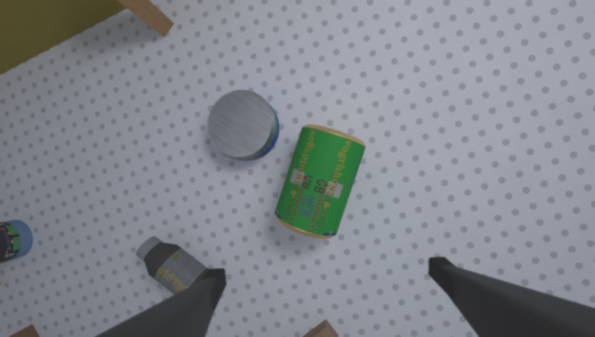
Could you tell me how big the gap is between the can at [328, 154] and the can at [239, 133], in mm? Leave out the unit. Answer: 31
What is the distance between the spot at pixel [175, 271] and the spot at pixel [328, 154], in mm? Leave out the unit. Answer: 231
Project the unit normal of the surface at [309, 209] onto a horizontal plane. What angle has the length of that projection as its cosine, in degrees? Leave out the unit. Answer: 90
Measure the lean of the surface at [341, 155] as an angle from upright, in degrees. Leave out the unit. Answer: 68
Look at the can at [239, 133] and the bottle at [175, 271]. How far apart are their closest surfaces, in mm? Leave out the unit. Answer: 135
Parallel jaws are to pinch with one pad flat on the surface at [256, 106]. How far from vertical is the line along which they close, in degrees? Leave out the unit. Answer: 0
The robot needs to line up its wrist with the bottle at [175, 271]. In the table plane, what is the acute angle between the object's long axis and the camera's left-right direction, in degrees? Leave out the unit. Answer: 34
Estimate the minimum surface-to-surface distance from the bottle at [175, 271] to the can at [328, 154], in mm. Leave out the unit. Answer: 118
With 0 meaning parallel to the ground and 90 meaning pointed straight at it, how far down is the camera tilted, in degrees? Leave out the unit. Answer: 83
